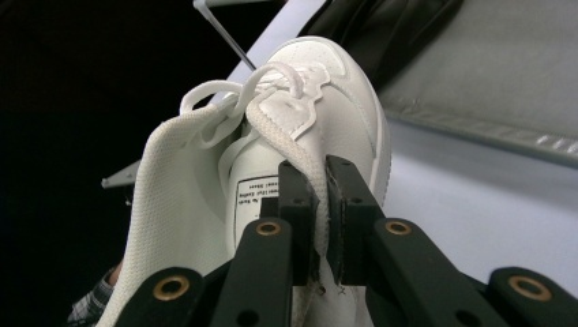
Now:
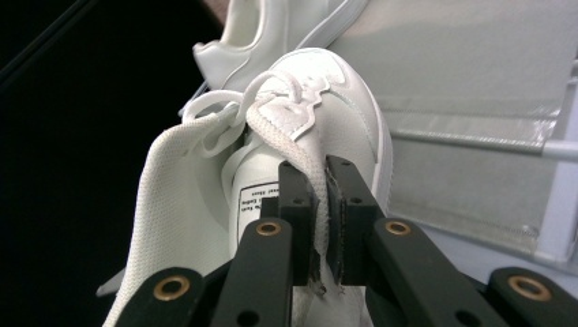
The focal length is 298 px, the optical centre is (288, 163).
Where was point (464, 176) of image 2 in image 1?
[527, 81]
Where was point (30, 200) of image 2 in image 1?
[55, 117]
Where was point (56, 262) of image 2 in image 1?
[82, 180]
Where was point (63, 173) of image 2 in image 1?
[85, 93]
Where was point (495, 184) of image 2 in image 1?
[569, 88]
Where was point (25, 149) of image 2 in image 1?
[47, 63]
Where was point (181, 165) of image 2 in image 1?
moved
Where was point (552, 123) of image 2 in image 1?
out of view
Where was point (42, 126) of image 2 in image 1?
[63, 40]
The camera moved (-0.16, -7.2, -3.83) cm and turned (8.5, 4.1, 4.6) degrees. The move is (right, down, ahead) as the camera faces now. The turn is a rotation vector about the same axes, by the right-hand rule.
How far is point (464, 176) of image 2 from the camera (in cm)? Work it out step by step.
Match in image 1: (527, 81)
Lens distortion: small
Without the rotation = (527, 81) rotated by (-8.5, -4.1, -4.6) degrees = (482, 114)
Disparity in y = 114 - 176 = -62 px
Pixels from centre = 114 - 163 = -49 px
Depth = (focal length × move down - pixels from centre × move ahead) / disparity = (298 × (-7.2) - (-49) × (-3.83)) / (-62) = (-2145.6 - 187.67) / (-62) = -2333.27 / (-62) = 37.6 cm
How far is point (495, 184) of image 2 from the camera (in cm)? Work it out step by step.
Match in image 1: (569, 88)
Lens distortion: small
Without the rotation = (569, 88) rotated by (-8.5, -4.1, -4.6) degrees = (519, 117)
Disparity in y = 117 - 184 = -67 px
Pixels from centre = 117 - 163 = -46 px
Depth = (focal length × move down - pixels from centre × move ahead) / disparity = (298 × (-7.2) - (-46) × (-3.83)) / (-67) = (-2145.6 - 176.18) / (-67) = -2321.78 / (-67) = 34.7 cm
